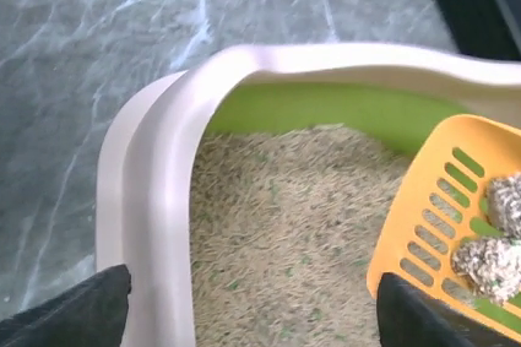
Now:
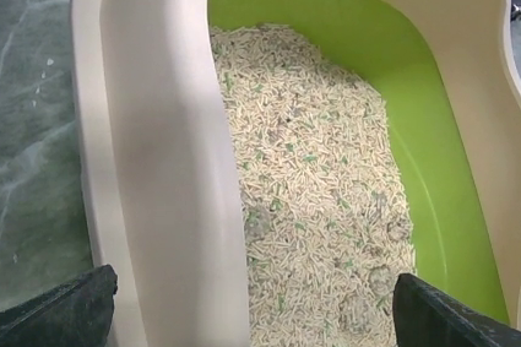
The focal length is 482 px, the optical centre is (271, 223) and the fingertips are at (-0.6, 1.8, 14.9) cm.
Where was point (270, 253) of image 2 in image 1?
out of view
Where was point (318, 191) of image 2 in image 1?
[364, 298]
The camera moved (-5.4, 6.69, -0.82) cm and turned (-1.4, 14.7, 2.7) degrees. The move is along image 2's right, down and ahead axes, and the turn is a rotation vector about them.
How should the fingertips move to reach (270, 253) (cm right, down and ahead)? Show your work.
Match in image 1: out of view, so can't triangulate
Estimated depth ≈ 32.4 cm
Right of the camera = (x - centre x) * depth / focal length = (270 - 271) * 32.4 / 482 = -0.1 cm
Down from the camera = (y - centre y) * depth / focal length = (253 - 223) * 32.4 / 482 = 2.0 cm
From the fingertips = (right, down, depth) - fingertips = (-0.1, 2.0, 32.4) - (-0.6, 1.8, 14.9) = (0.5, 0.2, 17.5) cm
If I closed now, would that point be between the fingertips? no
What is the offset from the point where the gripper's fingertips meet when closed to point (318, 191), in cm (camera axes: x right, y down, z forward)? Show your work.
Match in image 1: (364, 298)
Lens distortion: small
With the camera's turn undone = (364, 298) rotated by (1.4, -14.7, -2.7) degrees = (242, 283)
Disparity in y = 283 - 191 = 92 px
Pixels from centre = 283 - 223 = 60 px
Depth = (focal length * move down - pixels from centre * move ahead) / disparity = (482 * 6.69 - 60 * (-0.82)) / 92 = (3224.58 - (-49.2)) / 92 = 3273.78 / 92 = 35.6 cm
Right of the camera = (x - centre x) * depth / focal length = (318 - 271) * 35.6 / 482 = 3.5 cm
Down from the camera = (y - centre y) * depth / focal length = (191 - 223) * 35.6 / 482 = -2.4 cm
From the fingertips = (right, down, depth) - fingertips = (3.5, -2.4, 35.6) - (-0.6, 1.8, 14.9) = (4.1, -4.2, 20.7) cm
If I closed now, would that point be between the fingertips? no
